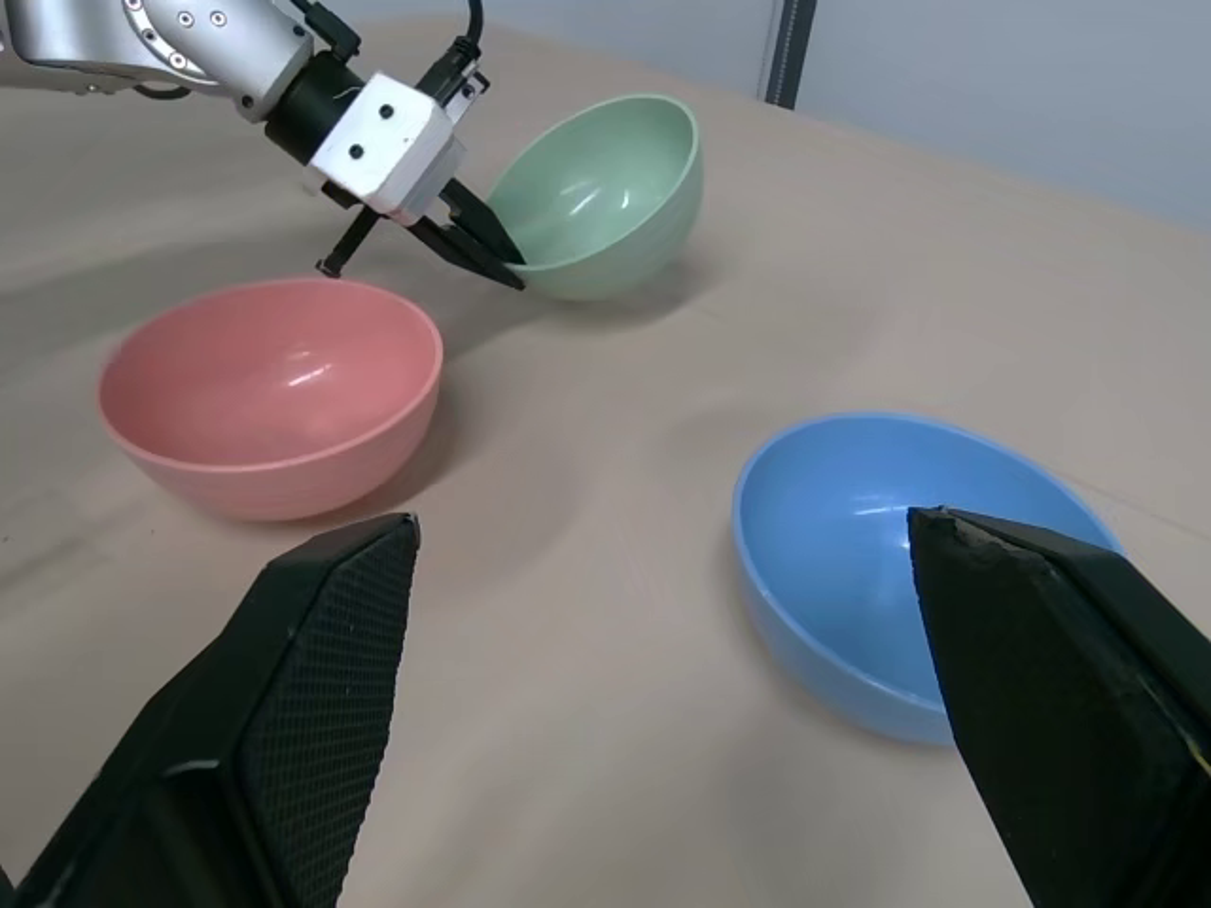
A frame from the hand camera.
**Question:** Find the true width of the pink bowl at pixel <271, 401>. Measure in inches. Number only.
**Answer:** 4.8

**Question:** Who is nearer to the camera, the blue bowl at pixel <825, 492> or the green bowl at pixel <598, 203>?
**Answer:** blue bowl

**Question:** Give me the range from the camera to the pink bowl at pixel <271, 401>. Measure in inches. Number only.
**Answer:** 13.5

